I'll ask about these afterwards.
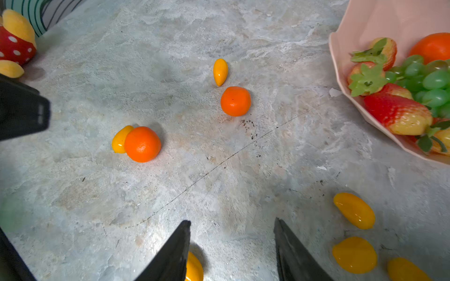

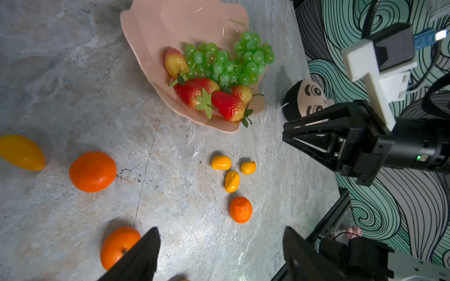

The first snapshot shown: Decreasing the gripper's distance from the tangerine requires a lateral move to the left.
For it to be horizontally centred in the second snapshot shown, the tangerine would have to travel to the right.
